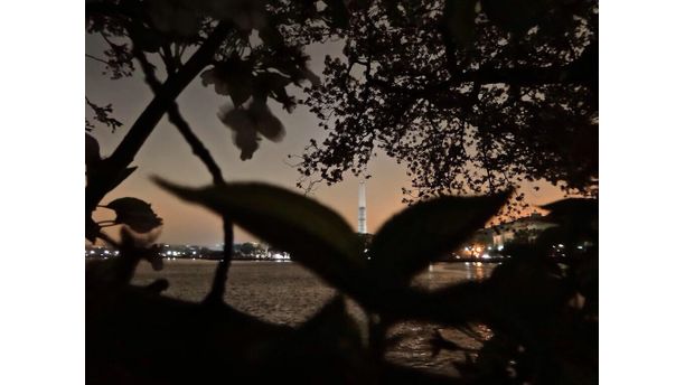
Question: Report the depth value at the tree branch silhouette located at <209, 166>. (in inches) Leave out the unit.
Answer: 16.2

